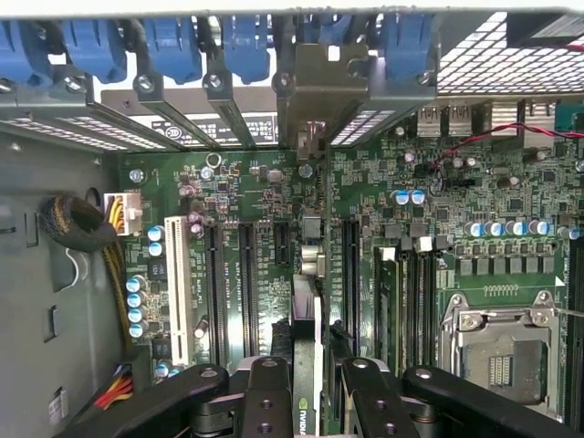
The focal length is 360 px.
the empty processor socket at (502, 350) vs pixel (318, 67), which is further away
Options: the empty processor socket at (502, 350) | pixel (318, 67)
the empty processor socket at (502, 350)
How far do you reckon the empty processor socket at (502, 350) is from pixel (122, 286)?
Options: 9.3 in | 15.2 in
9.3 in
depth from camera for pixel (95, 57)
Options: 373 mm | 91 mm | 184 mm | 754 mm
91 mm
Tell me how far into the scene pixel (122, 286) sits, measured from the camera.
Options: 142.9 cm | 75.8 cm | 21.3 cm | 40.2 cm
21.3 cm
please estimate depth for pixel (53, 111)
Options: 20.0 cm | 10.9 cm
10.9 cm
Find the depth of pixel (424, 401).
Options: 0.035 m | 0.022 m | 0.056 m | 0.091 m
0.091 m
